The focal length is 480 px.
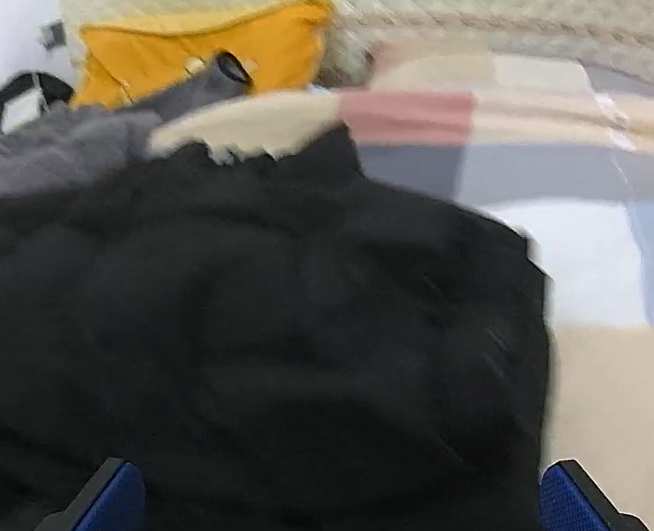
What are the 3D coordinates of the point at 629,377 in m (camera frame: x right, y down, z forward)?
(0.198, 0.067, 0.261)

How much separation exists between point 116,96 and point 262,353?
0.970 meters

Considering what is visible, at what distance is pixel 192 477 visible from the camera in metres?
0.153

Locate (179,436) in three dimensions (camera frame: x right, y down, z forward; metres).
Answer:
(-0.054, 0.061, 0.161)

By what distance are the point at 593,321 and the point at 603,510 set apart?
265 millimetres

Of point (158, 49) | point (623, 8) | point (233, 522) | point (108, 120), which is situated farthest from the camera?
point (158, 49)

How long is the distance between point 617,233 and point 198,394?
1.229 ft

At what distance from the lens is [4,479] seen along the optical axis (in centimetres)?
16.7

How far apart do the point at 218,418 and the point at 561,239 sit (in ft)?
1.087

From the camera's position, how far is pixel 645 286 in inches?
12.63

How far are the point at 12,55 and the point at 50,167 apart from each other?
4.109 feet

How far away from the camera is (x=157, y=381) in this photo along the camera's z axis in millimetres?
170

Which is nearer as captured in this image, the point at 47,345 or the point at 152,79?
the point at 47,345

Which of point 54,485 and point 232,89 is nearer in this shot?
point 54,485

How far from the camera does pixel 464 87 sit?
67.2 cm

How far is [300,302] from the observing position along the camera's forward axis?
18.0 centimetres

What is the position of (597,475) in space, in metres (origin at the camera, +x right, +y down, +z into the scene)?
(0.146, 0.108, 0.208)

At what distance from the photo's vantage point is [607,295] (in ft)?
1.048

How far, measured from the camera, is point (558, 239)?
376 mm

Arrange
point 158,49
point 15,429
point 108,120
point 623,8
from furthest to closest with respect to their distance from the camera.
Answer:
1. point 158,49
2. point 623,8
3. point 108,120
4. point 15,429

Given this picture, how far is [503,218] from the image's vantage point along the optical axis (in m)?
0.413

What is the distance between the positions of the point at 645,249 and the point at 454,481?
32.3 centimetres

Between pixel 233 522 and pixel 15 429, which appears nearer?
pixel 233 522
